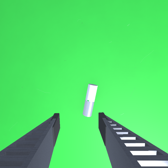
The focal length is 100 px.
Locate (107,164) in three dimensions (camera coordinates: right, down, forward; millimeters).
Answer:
(42, 144, 184)

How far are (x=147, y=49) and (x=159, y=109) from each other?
0.096 metres

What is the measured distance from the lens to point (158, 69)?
16.3cm

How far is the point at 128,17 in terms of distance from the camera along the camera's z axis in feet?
0.494

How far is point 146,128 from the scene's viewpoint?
17.6cm

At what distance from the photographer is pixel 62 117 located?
16.9 cm

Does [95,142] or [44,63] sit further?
[95,142]

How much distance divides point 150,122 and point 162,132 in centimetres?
2.7

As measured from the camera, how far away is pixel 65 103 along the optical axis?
0.544ft

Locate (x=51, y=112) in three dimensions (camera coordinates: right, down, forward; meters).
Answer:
(-0.057, 0.049, 0.167)

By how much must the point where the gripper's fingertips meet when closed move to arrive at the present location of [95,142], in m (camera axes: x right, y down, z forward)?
(0.025, 0.060, 0.064)

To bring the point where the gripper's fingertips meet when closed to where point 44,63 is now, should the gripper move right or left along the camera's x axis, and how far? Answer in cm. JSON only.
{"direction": "left", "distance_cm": 5.7}

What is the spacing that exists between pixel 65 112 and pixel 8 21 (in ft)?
0.557

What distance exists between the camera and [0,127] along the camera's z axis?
0.168 meters

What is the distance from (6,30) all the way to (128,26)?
185 millimetres

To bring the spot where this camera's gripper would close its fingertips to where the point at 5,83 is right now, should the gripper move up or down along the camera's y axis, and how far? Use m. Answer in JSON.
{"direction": "up", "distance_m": 0.043}

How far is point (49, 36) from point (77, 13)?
0.175 feet

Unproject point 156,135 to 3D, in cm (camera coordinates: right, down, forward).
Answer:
(11.9, 8.5, 17.8)

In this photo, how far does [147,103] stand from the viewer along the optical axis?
0.558ft

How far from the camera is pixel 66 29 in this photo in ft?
0.490

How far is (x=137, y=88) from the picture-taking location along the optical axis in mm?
166

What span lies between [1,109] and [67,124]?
119mm
